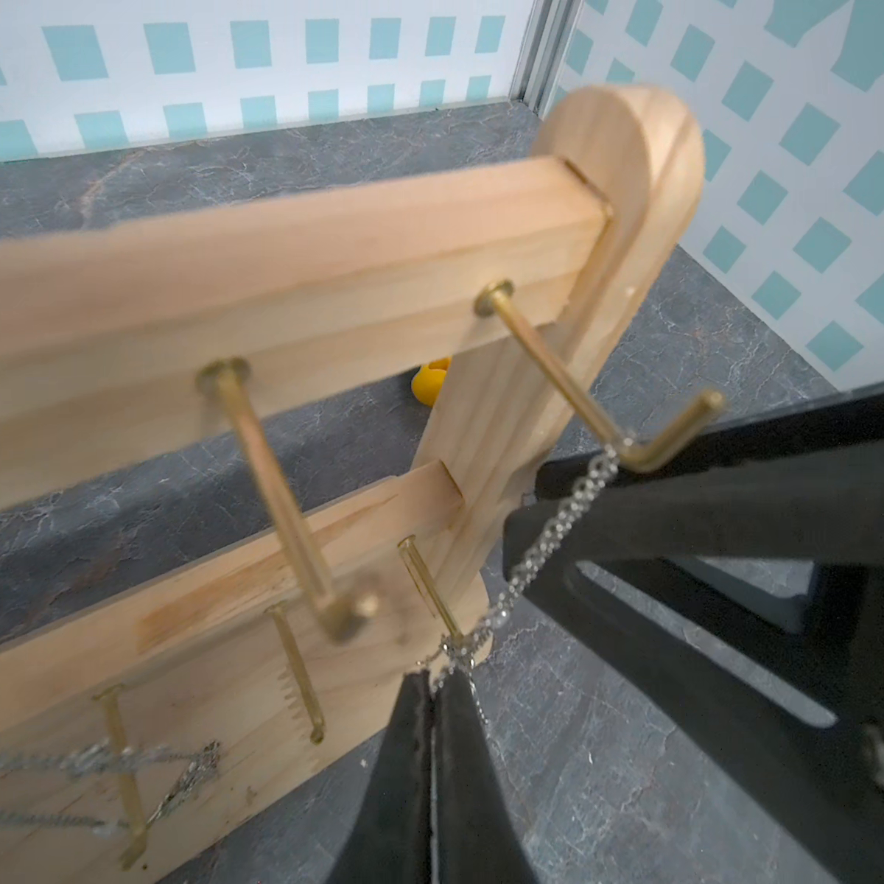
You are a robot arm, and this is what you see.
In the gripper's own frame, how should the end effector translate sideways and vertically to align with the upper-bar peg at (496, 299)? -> right: 9 mm, up: 71 mm
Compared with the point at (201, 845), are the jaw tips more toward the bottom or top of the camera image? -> top
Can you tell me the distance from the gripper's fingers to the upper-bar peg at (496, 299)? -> 72 mm
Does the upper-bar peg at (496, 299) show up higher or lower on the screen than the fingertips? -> higher
